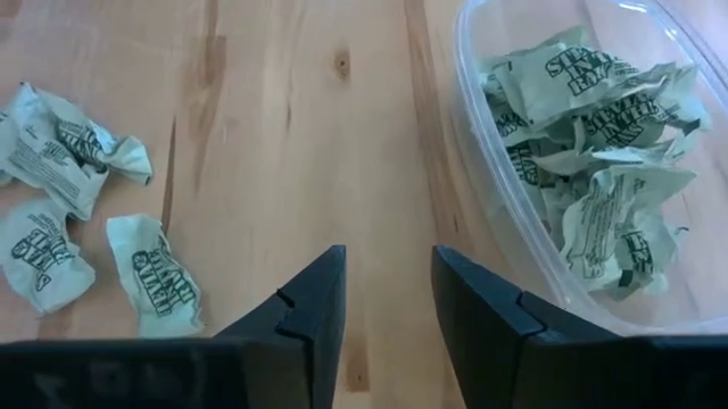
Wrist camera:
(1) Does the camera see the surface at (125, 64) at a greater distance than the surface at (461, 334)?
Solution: Yes.
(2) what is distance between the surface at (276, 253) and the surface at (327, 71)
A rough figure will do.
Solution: 10 centimetres.
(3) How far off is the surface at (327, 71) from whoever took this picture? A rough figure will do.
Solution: 19 centimetres.
